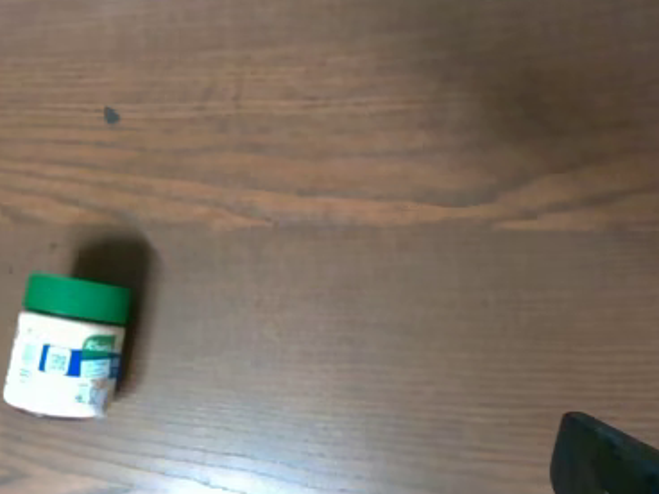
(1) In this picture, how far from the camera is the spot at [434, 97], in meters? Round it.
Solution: 0.40 m, roughly.
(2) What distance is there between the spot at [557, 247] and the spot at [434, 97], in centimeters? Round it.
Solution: Straight line: 12 cm.
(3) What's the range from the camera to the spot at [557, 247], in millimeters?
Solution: Maybe 375 mm.
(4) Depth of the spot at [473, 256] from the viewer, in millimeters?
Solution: Roughly 378 mm.
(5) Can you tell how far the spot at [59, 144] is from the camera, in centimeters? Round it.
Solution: About 41 cm from the camera.
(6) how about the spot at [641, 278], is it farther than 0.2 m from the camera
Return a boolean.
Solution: True
